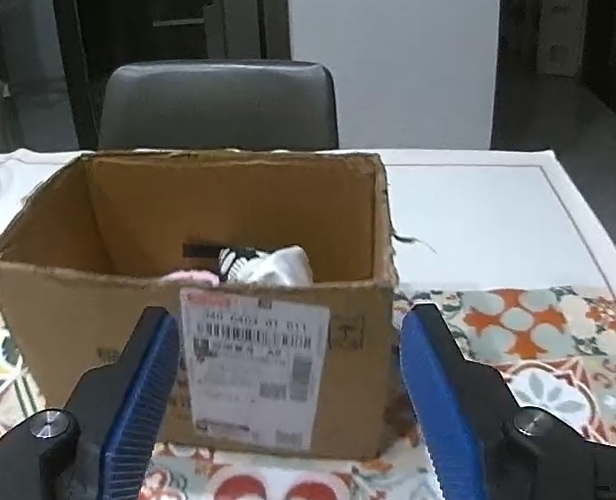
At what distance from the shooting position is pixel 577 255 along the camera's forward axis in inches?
19.97

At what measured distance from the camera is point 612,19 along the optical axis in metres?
2.664

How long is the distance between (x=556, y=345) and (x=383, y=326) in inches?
8.80

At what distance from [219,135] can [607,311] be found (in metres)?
0.560

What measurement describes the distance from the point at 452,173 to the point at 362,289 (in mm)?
456

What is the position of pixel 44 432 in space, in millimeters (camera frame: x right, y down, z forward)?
(-42, 31, 78)

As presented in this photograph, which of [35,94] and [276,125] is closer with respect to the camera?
[276,125]

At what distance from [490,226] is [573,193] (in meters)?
0.137

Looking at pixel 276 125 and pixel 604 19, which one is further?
pixel 604 19

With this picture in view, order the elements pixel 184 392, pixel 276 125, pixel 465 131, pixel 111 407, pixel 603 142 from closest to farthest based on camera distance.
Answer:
pixel 111 407 → pixel 184 392 → pixel 276 125 → pixel 465 131 → pixel 603 142

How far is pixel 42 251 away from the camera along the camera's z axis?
1.119 ft

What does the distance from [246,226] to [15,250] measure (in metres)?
0.170

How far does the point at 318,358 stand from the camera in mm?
280

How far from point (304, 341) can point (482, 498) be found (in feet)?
0.657

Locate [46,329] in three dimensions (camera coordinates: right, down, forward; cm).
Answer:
(-15.2, 5.1, 29.3)

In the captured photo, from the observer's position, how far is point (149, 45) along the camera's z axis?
3.311m

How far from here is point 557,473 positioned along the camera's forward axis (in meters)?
0.072

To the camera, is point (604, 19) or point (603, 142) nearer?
point (603, 142)

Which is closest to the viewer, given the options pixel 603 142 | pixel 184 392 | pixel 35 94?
pixel 184 392

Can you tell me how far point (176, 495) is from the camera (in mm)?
319

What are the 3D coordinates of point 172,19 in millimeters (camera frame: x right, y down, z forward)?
(-877, -1466, 3213)

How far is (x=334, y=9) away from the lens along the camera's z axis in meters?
1.365

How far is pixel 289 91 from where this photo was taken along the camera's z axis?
2.413 feet
